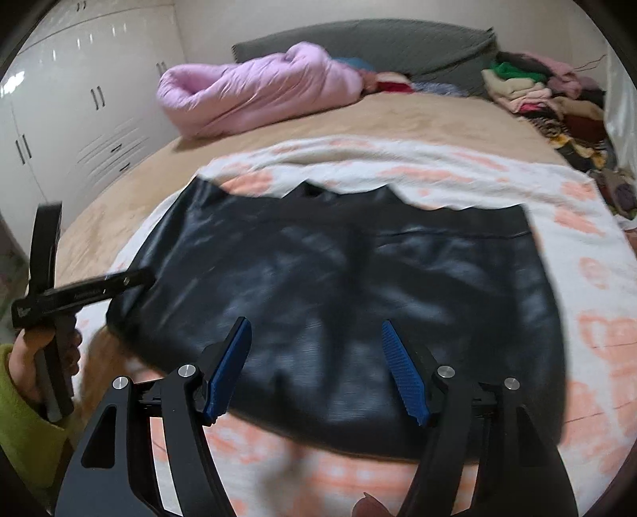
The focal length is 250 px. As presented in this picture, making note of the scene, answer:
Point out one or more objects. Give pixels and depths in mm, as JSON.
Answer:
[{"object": "tan bed", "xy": [131, 191], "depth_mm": 669}, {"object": "pink quilt", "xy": [254, 87], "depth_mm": 724}]

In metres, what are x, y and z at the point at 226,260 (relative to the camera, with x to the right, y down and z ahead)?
(-0.093, 0.000, 0.243)

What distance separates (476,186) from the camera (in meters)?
0.332

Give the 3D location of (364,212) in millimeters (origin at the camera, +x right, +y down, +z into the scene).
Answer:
(54, -54, 270)

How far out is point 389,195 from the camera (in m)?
0.300

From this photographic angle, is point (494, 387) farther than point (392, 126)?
No

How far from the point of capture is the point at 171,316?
0.211 meters

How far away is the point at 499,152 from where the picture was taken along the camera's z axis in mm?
453

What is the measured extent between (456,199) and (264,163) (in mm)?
367

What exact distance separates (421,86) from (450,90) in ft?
0.661

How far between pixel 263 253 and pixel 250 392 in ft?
0.436

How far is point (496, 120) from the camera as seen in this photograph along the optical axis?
2.319 feet

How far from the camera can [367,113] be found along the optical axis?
2.580ft

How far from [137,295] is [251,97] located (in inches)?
32.89

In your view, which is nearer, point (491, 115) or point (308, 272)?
point (308, 272)

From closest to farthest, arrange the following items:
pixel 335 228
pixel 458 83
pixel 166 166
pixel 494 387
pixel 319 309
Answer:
pixel 494 387
pixel 319 309
pixel 335 228
pixel 166 166
pixel 458 83

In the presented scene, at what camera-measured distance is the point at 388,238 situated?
23.8 centimetres

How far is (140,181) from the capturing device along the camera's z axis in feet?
2.355
